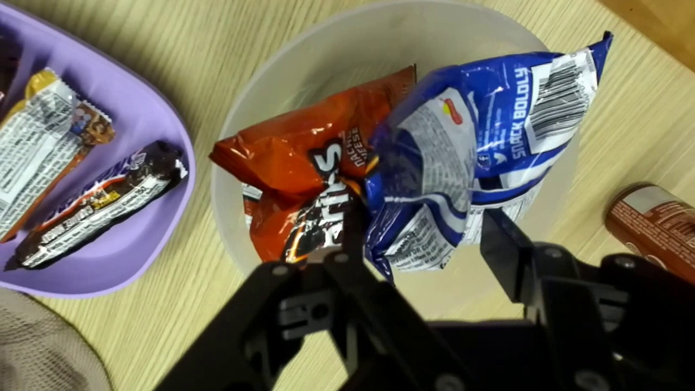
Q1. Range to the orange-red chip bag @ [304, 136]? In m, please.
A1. Close to 0.191 metres.

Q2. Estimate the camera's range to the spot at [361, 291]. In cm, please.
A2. Estimated at 9.8 centimetres.

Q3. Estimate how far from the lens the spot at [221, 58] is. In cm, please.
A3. Its depth is about 24.9 centimetres.

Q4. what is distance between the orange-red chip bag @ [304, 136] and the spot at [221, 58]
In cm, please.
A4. Estimated: 10.0 centimetres.

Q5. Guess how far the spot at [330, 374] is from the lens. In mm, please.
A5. The depth is 425 millimetres.

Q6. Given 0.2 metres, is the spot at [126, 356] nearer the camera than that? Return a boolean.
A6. False

